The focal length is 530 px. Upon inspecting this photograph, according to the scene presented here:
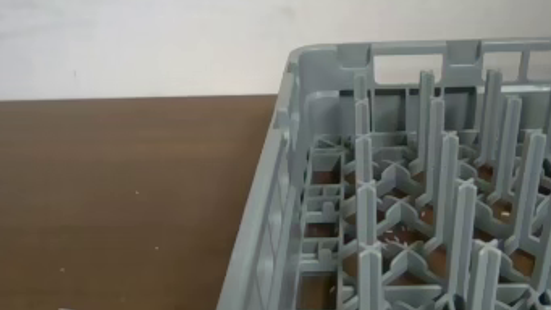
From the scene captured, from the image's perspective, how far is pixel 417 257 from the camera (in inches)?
12.77

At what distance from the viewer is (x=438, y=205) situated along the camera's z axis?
341 mm

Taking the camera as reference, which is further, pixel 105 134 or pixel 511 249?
pixel 105 134

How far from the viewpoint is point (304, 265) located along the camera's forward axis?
344 mm

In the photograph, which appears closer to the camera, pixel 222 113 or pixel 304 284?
pixel 304 284

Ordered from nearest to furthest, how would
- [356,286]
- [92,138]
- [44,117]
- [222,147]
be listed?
[356,286], [222,147], [92,138], [44,117]

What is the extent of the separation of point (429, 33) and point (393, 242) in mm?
278

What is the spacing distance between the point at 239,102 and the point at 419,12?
225mm

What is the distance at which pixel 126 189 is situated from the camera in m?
0.482

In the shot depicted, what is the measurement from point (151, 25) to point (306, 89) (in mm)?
235

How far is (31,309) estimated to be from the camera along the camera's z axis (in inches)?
14.36

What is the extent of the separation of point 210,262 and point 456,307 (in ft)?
0.573

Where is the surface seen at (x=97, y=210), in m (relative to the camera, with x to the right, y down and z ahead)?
(-0.146, 0.047, 0.459)

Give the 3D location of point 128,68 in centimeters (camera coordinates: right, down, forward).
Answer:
(-16.4, -9.8, 61.9)

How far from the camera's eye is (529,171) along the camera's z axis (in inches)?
12.39

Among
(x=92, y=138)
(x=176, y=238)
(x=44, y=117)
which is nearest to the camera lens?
(x=176, y=238)

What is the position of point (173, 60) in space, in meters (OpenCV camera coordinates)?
(-0.111, -0.106, 0.603)

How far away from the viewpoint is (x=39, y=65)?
63.8 centimetres

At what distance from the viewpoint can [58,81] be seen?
25.40 inches

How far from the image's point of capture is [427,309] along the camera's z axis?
294mm

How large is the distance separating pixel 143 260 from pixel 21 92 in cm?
37.0

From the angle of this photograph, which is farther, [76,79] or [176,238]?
[76,79]

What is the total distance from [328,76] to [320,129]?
1.95 inches
